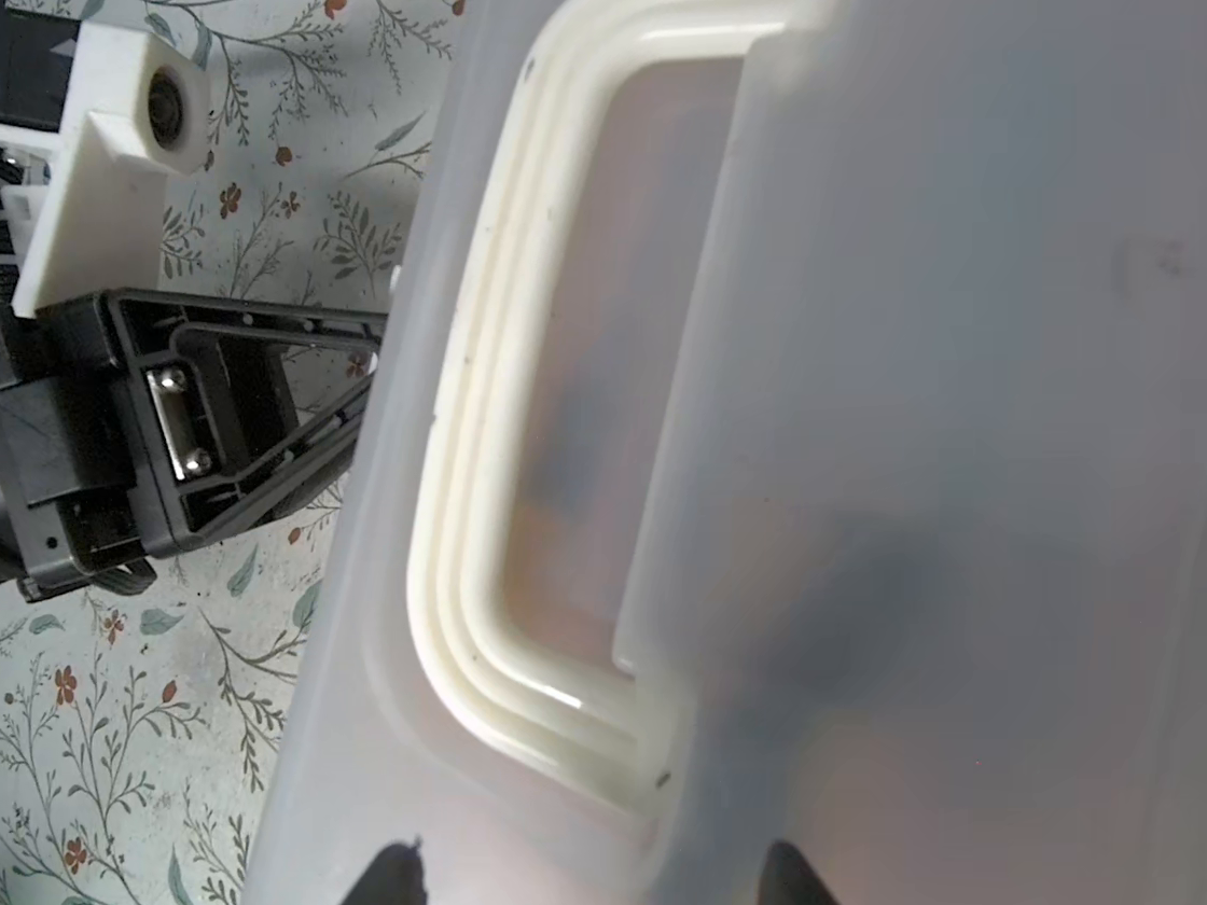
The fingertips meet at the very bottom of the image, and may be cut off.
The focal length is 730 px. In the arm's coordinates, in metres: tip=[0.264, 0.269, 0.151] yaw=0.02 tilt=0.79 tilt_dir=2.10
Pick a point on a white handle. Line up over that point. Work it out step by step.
White handle: at (689, 1)
Going straight down, the gripper lands at: (791, 739)
Error right in the picture: about 0.017 m (measured in the arm's xy plane; from this camera angle, the point appears left of the landing spot)
Error up in the picture: about 0.122 m
Picture right, in the arm's axes = (cos(yaw), sin(yaw)) = (cos(0.02), sin(0.02)) = (1.000, 0.020)
Picture up, in the arm's axes = (-sin(yaw), cos(yaw)) = (-0.020, 1.000)
Move = error right * picture right + error up * picture up = 0.017 * (1.000, 0.020) + 0.122 * (-0.020, 1.000) = (0.015, 0.122) m
Target = tip + move = (0.264, 0.269) + (0.015, 0.122) = (0.279, 0.391) m
Length of the move = sqrt(0.015^2 + 0.122^2) = 0.123 m
Lined up already (within 0.02 m)? 0.123 >= 0.02, so no
